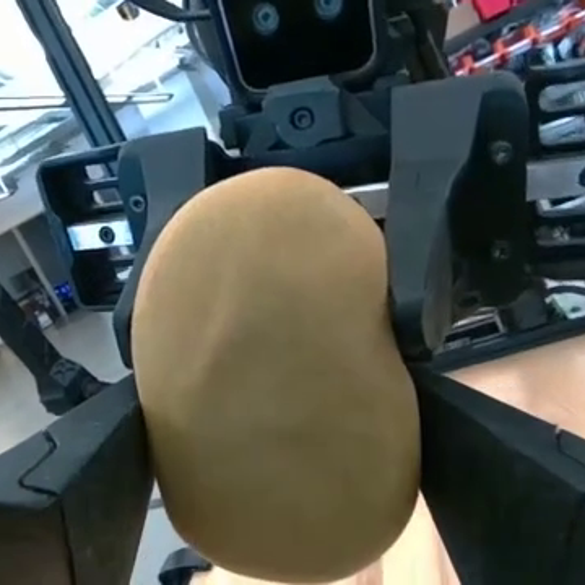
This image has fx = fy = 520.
Could you estimate how far the brownish-green oval fruit is from the fingertips of the gripper?
=> 30 millimeters
